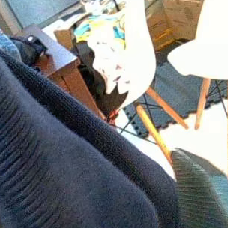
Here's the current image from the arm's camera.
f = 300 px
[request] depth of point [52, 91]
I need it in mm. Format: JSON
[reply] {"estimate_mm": 92}
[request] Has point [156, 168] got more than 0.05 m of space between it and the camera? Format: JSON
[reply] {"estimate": true}
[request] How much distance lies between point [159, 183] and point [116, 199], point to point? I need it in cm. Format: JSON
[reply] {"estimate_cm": 3.5}
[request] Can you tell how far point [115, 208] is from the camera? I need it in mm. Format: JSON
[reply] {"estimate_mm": 68}
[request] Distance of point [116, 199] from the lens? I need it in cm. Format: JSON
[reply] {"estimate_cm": 6.9}
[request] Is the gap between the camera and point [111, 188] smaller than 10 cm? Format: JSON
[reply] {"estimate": true}
